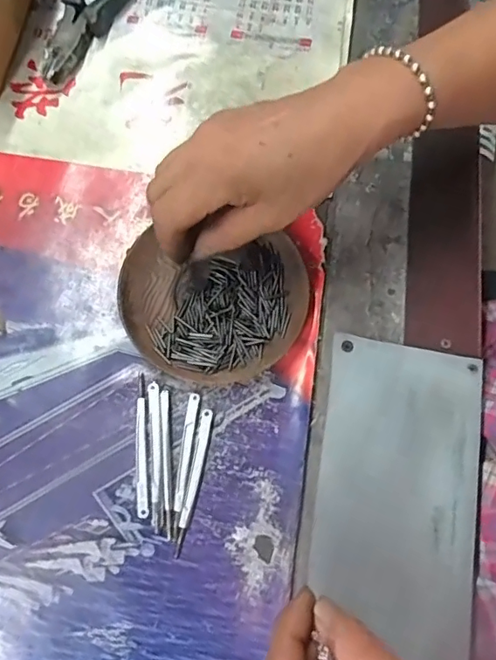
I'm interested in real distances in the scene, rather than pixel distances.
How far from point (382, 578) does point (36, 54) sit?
429mm

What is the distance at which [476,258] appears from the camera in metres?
0.372

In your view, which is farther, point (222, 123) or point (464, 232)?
point (464, 232)

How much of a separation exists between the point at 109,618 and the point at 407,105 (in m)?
0.326

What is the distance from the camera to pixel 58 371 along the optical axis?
33.2 cm

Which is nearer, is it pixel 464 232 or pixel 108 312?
pixel 108 312

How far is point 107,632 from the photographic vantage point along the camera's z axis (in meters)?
0.304

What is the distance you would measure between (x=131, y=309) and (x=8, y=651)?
204mm

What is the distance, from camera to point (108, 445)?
32.5cm

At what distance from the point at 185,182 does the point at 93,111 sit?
158 millimetres

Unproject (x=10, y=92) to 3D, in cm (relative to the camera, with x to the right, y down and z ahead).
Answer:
(-17.6, -17.6, 37.1)

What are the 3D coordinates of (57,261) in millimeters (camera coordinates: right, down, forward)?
(-129, -47, 347)

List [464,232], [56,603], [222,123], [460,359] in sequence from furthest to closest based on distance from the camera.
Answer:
[464,232] > [460,359] > [56,603] > [222,123]

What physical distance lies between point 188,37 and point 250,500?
1.111ft

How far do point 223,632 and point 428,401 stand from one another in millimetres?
181

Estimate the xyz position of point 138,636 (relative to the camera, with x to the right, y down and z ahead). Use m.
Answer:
(-0.062, 0.173, 0.305)

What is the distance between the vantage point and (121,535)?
0.315 metres

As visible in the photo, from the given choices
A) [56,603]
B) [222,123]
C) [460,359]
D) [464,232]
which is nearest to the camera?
[222,123]

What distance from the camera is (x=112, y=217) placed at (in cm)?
35.6

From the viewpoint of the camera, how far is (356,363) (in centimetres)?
33.8

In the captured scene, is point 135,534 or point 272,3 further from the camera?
point 272,3

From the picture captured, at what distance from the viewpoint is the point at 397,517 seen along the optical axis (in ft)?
1.044

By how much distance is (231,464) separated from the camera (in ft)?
1.073
